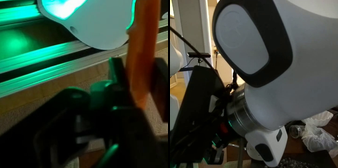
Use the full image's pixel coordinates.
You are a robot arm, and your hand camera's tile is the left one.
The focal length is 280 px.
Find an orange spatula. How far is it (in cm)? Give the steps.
Pixel: (144, 22)
Edges: (128, 36), (156, 39)
Apparent span = √((156 - 128)² + (39 - 36)²) = 28 px
Actual span ≈ 1.5 cm
Distance = focal length × actual span / apparent span = 280 × 1.5 / 28 = 15.0 cm
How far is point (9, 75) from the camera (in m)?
0.287
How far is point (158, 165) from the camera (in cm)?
7.4
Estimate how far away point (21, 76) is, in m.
0.295
